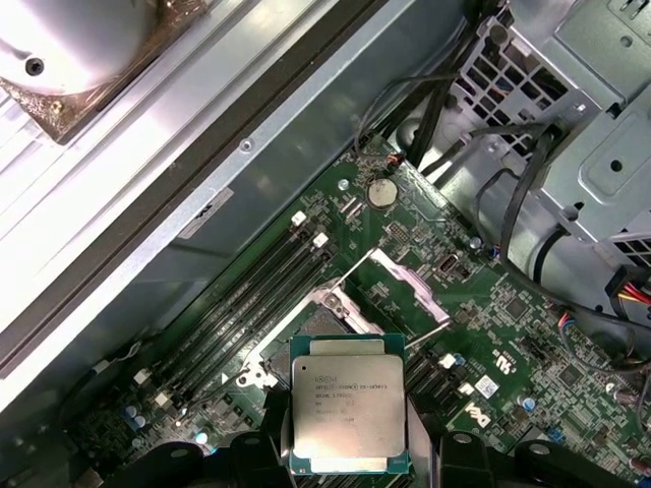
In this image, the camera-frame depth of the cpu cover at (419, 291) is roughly 27.5 cm.
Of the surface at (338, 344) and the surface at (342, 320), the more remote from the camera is the surface at (342, 320).
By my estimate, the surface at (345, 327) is 27.5 cm from the camera.
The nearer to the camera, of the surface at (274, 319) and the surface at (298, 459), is the surface at (298, 459).
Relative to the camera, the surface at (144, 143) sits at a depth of 30.9 cm.
